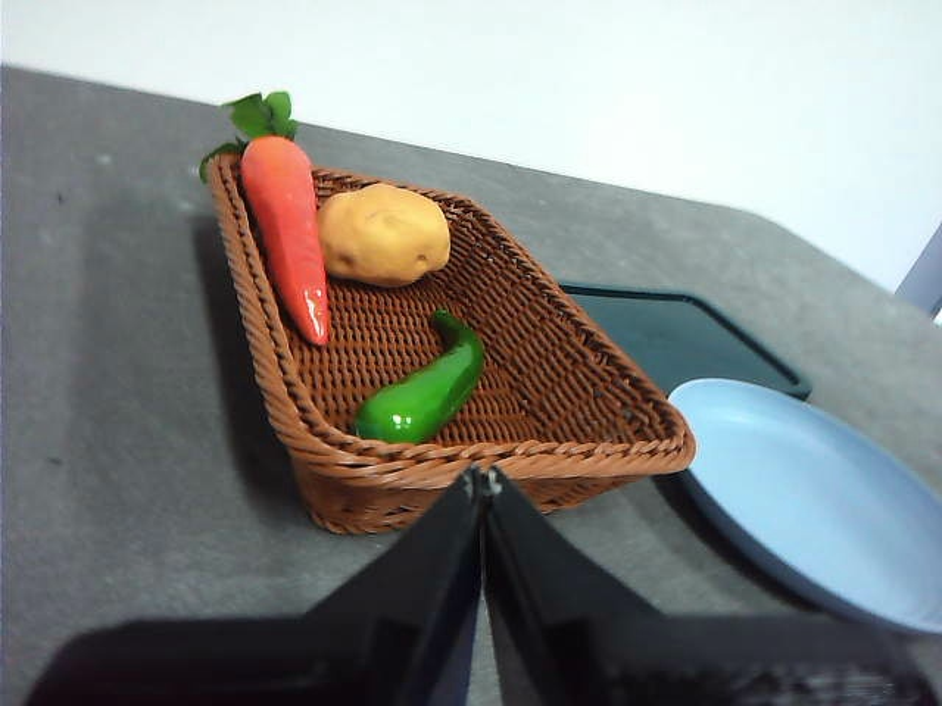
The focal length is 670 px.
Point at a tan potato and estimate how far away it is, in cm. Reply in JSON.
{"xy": [383, 236], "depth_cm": 40.6}
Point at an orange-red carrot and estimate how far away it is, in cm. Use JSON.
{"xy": [287, 236], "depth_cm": 37.3}
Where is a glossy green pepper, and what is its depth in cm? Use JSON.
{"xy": [426, 394], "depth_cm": 30.4}
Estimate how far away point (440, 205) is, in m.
0.490
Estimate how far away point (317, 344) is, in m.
0.354
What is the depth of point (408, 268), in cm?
42.5
